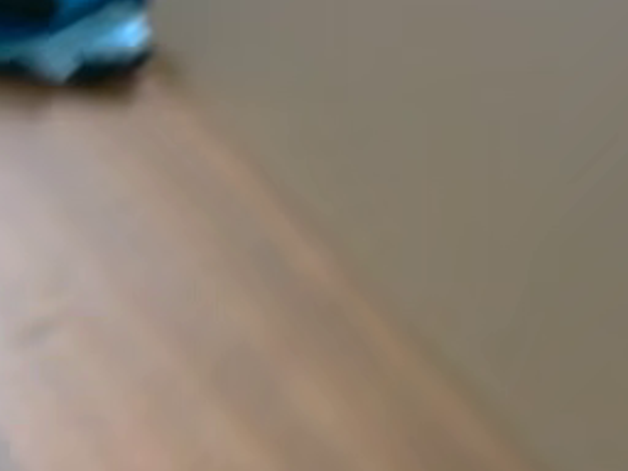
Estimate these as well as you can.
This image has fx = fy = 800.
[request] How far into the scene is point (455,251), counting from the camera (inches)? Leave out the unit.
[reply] 26.9
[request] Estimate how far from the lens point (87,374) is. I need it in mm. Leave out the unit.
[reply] 506
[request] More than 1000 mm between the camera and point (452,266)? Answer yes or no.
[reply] no
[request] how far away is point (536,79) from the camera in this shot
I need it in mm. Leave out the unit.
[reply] 609
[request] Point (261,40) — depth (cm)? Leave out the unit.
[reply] 78.6
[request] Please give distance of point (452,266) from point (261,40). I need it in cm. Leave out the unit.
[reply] 29.3
